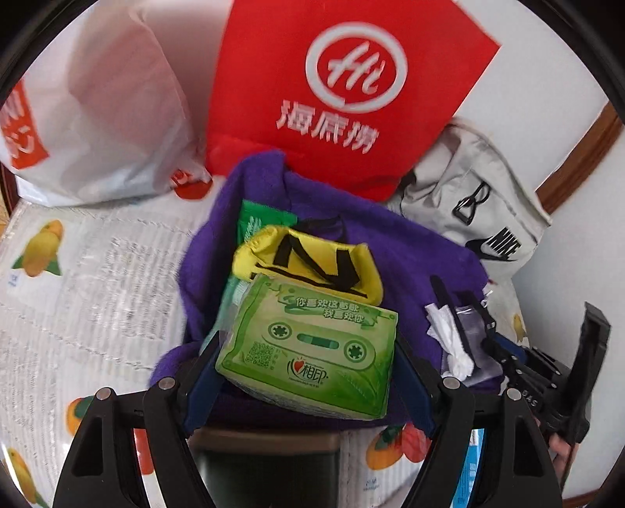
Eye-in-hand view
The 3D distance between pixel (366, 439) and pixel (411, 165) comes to 28.1 centimeters.
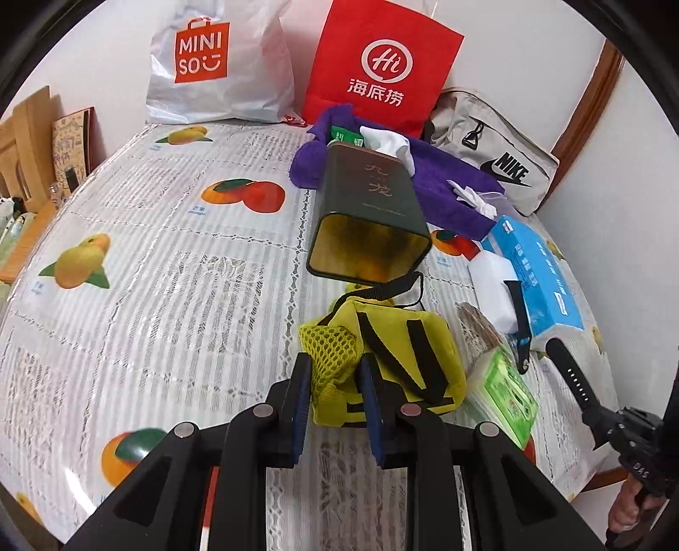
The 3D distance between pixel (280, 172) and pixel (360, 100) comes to 24.1 centimeters.
